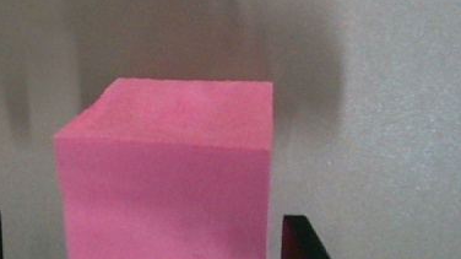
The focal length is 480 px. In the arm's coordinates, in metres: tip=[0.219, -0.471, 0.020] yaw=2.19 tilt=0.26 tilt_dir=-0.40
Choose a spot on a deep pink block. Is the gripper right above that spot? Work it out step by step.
Deep pink block: pixel (164, 163)
Going straight down, the gripper lands at: (143, 239)
Offset right in the image ≈ 0.015 m
Offset up in the image ≈ 0.043 m
Image right, in the arm's axes = (cos(yaw), sin(yaw)) = (cos(2.19), sin(2.19)) = (-0.580, 0.814)
Image up, in the arm's axes = (-sin(yaw), cos(yaw)) = (-0.814, -0.580)
Move = offset right × image right + offset up × image up = 0.015 × (-0.580, 0.814) + 0.043 × (-0.814, -0.580) = (-0.044, -0.013) m
Target = tip + move = (0.219, -0.471) + (-0.044, -0.013) = (0.175, -0.484) m
Length of the move = √((-0.044)² + (-0.013)²) = 0.046 m
Lined up (within 0.02 m)? 0.046 ≥ 0.02, so no
